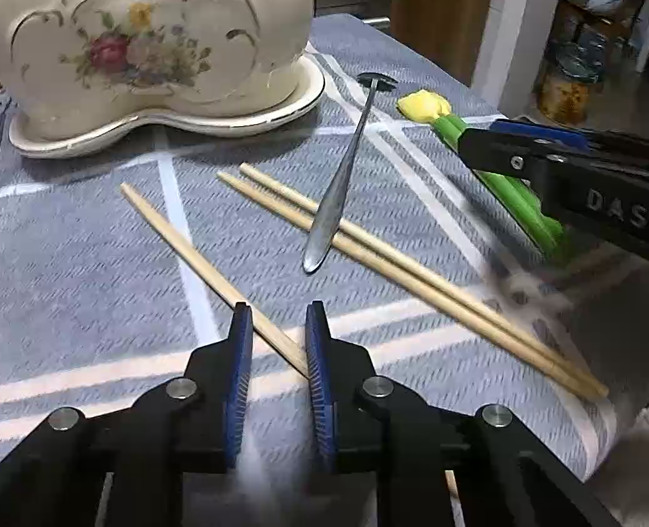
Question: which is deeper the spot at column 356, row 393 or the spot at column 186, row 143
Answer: the spot at column 186, row 143

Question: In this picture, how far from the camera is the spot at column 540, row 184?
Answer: 0.111 m

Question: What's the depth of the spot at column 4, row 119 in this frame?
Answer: 0.193 m

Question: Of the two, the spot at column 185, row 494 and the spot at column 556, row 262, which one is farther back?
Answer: the spot at column 556, row 262

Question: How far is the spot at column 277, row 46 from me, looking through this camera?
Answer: 0.146 m

